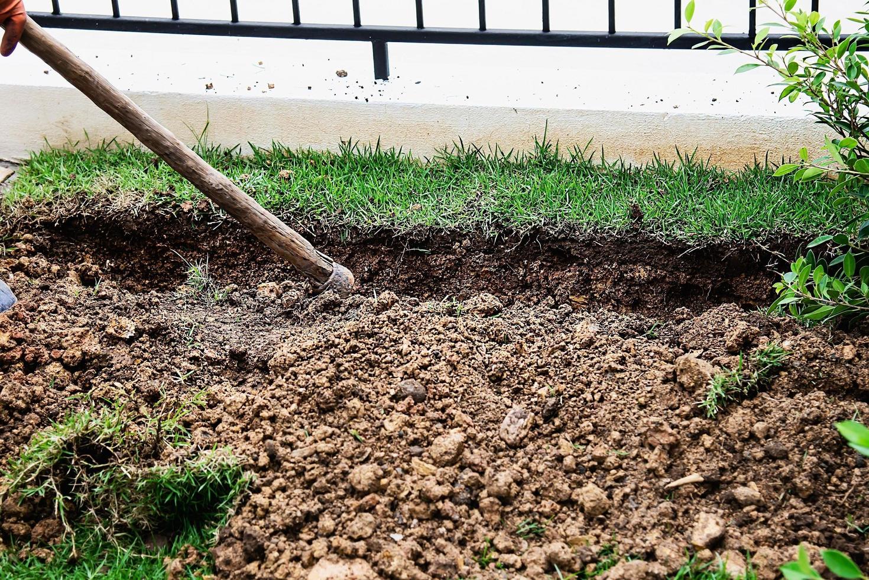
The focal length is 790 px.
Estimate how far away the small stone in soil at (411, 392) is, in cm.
252.5
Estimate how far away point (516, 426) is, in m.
2.447
